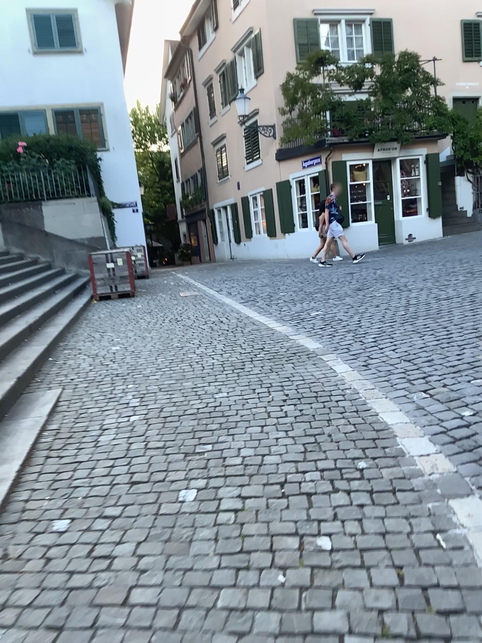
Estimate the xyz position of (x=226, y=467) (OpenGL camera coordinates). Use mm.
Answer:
(-74, -816, -2840)

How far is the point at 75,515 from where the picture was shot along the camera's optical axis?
8.13 feet

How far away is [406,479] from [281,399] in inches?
55.0

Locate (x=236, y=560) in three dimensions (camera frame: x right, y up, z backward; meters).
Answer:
(-0.02, -0.95, -2.05)

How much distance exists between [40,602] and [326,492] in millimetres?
1284

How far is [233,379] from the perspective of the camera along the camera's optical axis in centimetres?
442

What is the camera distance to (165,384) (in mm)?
4426

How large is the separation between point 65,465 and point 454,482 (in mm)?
2067

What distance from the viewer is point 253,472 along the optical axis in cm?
276

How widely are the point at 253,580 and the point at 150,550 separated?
469 mm

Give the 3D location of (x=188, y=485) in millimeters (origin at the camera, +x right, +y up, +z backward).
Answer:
(-260, -859, -2680)

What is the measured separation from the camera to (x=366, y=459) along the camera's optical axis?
2789mm

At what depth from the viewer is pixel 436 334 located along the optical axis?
16.3 feet

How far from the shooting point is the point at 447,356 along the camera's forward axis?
171 inches

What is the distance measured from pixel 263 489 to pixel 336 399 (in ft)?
4.36

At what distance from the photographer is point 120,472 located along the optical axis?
2.88m

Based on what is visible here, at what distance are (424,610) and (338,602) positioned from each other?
0.27m

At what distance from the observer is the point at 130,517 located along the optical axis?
95.2 inches
